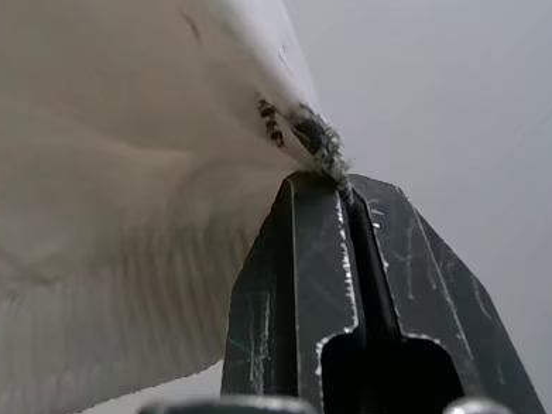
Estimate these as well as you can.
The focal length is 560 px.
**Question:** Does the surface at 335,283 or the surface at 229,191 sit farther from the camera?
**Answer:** the surface at 229,191

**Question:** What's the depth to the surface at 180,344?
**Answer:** 4.1 in

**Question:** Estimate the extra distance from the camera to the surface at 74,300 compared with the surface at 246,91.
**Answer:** 1.2 in

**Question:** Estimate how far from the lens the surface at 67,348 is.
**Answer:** 4.4 in

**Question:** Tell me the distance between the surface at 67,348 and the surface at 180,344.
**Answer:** 0.9 in

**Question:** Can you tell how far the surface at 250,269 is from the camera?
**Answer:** 2.8 in

